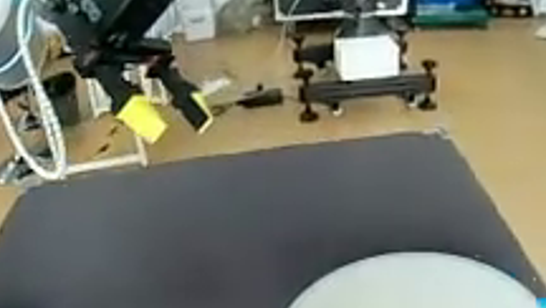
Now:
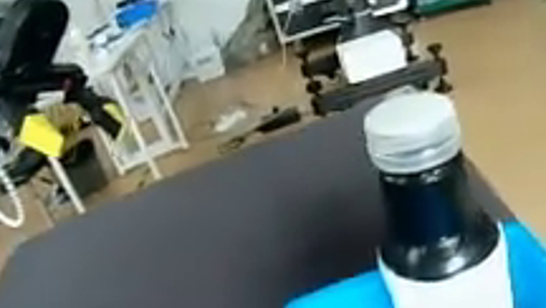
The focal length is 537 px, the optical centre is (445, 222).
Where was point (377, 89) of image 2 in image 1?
[366, 92]
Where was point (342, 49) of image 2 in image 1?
[340, 43]
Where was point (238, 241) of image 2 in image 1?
[277, 245]
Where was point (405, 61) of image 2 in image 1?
[397, 70]
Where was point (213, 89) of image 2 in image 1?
[199, 50]
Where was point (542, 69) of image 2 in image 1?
[524, 107]
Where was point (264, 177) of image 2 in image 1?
[299, 185]
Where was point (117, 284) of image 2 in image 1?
[146, 259]
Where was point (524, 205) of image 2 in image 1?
hidden
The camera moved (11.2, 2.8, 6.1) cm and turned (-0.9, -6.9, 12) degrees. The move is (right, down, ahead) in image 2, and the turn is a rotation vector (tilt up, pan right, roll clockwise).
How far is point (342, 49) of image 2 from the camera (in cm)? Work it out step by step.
Same point in image 1: (340, 43)
Lens distortion: too large to triangulate
Depth by eye ≈ 242.8 cm
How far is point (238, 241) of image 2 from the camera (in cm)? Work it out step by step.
Same point in image 1: (277, 245)
Lens distortion: too large to triangulate
Depth by eye ≈ 54.4 cm
